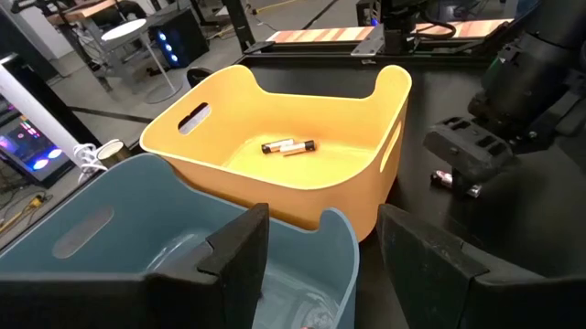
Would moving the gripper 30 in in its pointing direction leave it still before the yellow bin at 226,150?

No

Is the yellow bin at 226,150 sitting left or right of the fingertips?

left

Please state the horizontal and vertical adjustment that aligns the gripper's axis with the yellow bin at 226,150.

Left by 4.4 in, down by 2.7 in

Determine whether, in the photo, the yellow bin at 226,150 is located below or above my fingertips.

Above

